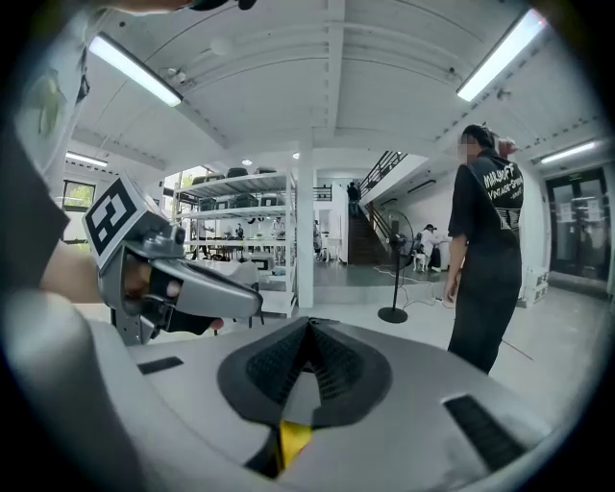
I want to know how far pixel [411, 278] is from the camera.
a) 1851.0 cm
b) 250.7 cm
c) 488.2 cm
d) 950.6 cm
b)
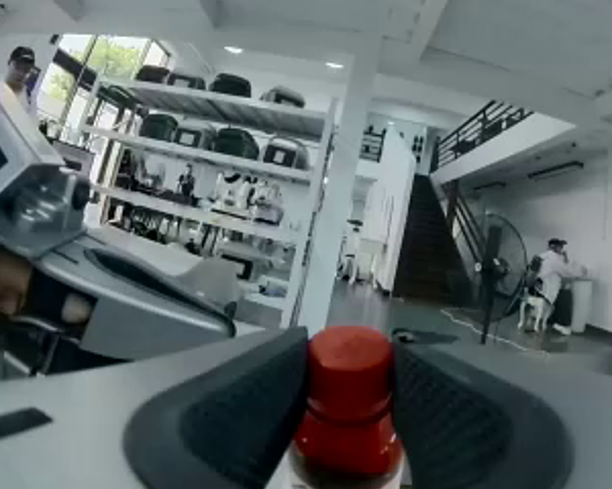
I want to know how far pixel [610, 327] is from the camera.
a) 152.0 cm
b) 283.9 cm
b)
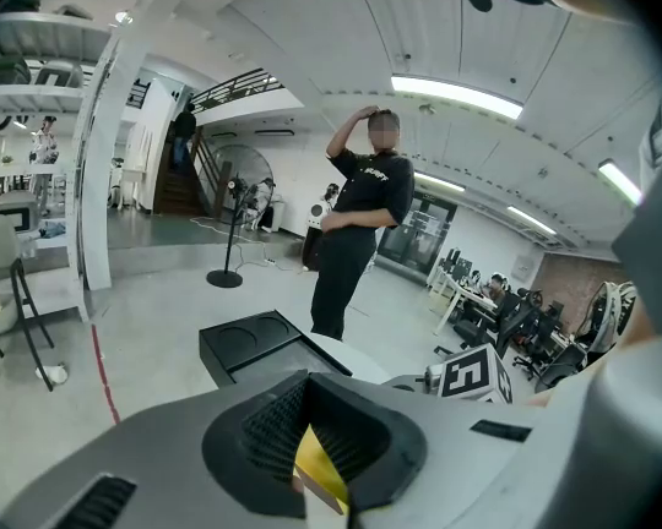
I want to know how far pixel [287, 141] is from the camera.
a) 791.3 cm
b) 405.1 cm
b)
